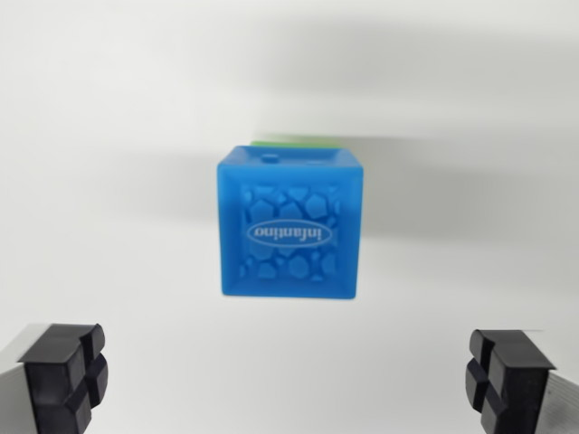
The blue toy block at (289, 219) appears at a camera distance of 17 cm.
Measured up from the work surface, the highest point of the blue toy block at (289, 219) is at 11 cm.
